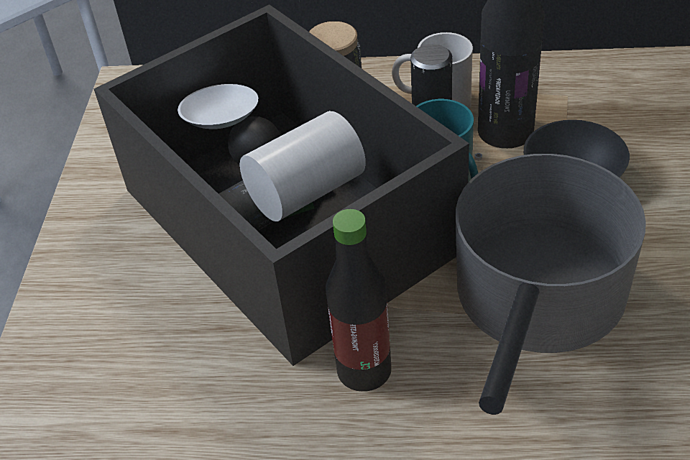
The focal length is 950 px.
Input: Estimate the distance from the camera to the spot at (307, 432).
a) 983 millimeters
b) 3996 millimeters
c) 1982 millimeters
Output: a) 983 millimeters
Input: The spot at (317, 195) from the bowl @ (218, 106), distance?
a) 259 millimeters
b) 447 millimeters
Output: a) 259 millimeters
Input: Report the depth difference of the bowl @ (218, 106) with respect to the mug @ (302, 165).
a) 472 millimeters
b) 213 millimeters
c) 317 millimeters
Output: b) 213 millimeters
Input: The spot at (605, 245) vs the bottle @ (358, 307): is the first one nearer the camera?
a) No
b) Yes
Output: a) No
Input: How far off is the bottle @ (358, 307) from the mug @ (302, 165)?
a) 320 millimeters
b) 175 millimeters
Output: b) 175 millimeters
